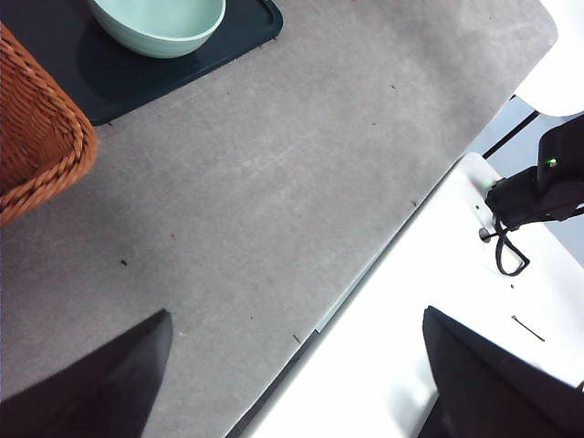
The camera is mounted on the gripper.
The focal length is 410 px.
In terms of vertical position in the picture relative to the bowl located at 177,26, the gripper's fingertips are further down.
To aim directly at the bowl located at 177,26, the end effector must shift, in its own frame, up.
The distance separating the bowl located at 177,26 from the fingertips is 37.7 cm.
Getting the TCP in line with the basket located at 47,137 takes 17.9 cm left and 2.2 cm up.
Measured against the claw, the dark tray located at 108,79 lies left.
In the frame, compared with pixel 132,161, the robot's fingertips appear lower.
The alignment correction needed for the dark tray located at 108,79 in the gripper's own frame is 16.9 cm left and 5.8 cm up.
